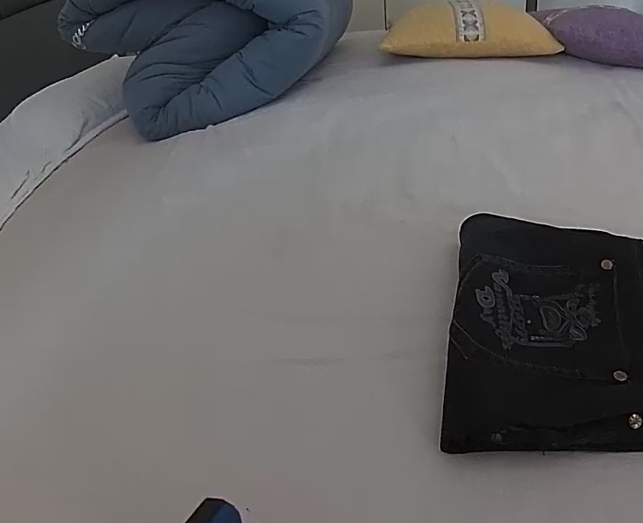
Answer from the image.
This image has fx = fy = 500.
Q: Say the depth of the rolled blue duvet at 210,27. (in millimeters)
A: 917 millimeters
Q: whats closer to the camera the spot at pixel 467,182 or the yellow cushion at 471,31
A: The spot at pixel 467,182
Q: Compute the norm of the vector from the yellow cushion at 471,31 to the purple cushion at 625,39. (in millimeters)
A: 348 millimeters
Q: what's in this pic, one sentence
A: A bed with a pale sheet, holding a folded black denim garment, a bundled blue-grey quilt and two cushions.
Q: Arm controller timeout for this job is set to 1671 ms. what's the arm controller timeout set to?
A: 1671 ms
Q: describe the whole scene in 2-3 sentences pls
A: A bed covered in a plain pale sheet fills most of the view, with a folded black denim garment with an embroidered pocket and metal studs on the right. A puffy blue-grey quilt is bundled at the upper left, and a yellow and a purple cushion sit at the upper right. A small dark tip with some blue pokes in at the bottom edge.
